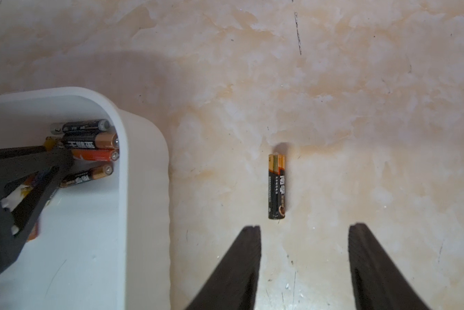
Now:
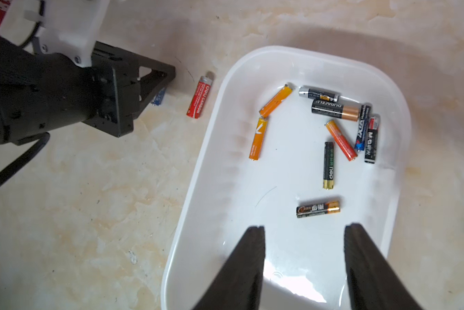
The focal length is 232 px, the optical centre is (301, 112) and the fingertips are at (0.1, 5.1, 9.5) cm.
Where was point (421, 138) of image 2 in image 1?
[208, 136]
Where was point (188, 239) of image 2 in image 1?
out of view
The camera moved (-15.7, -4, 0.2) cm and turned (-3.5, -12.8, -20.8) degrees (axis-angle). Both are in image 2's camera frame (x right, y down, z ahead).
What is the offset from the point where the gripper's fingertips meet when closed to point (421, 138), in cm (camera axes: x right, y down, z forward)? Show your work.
Match in image 1: (208, 136)
Lens distortion: small
With the camera's turn undone = (208, 136) rotated by (3.5, 12.8, 20.8) degrees = (263, 98)
Parallax in x = 263 - 421 = -158 px
Pixels from centre = 263 - 301 = -38 px
Depth = (focal length * move right - pixels from centre * move ahead) / parallax = (232 * (-15.7) - (-38) * 0.2) / (-158) = (-3642.4 - (-7.6)) / (-158) = -3634.8 / (-158) = 23.0 cm
Right of the camera = (x - centre x) * depth / focal length = (421 - 301) * 23.0 / 232 = 11.9 cm
Down from the camera = (y - centre y) * depth / focal length = (138 - 112) * 23.0 / 232 = 2.6 cm
From the fingertips = (right, down, depth) - fingertips = (11.9, 2.6, 23.0) - (0.1, 5.1, 9.5) = (11.8, -2.5, 13.5) cm
Between the fingers? no
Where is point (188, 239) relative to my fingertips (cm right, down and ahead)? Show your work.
Match in image 1: out of view, so can't triangulate
Depth by eye ≈ 21.6 cm
Right of the camera ≈ -10.6 cm
Down from the camera ≈ 11.1 cm
From the fingertips = (right, down, depth) - fingertips = (-10.6, 11.1, 21.6) - (0.1, 5.1, 9.5) = (-10.7, 6.0, 12.1) cm
Between the fingers? no
